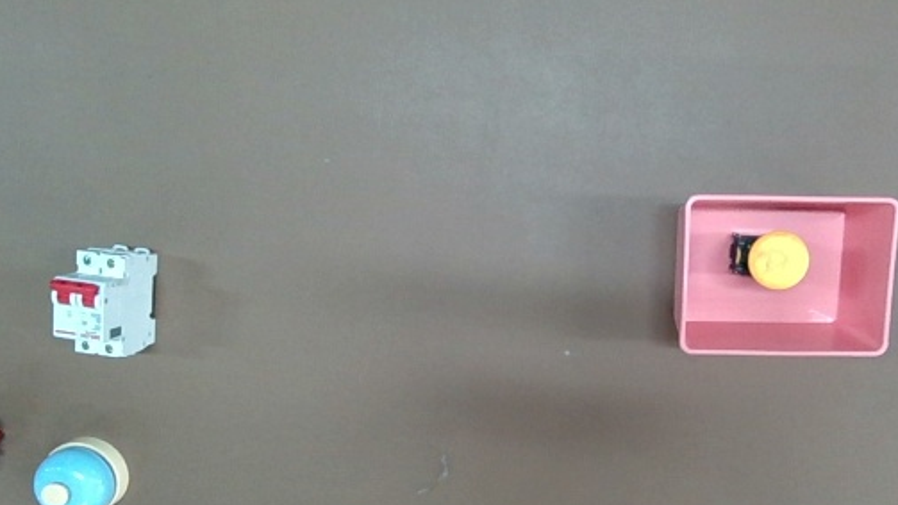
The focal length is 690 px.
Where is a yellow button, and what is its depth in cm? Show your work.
Location: (781, 256)
Opposite edges: (748, 259), (809, 259)
Size in the image = 809 - 748 = 61 px
Actual size ≈ 4.0 cm
Depth = focal length * actual size / size in the image = 690 * 4.0 / 61 = 45.2 cm
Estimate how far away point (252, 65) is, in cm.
51.6
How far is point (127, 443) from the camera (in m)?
0.569
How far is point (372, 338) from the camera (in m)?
0.551
